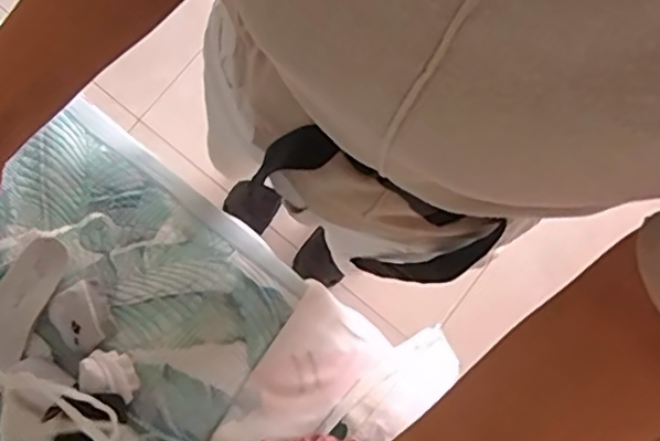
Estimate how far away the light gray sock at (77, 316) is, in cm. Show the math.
Edge pixels: (59, 291), (97, 347)
Actual span ~ 9.5 cm
Apparent span = sqrt((97 - 59)**2 + (347 - 291)**2) = 68 px
Focal length ~ 640 px
Distance from the camera = focal length * actual span / apparent span = 640 * 9.5 / 68 = 89.4 cm
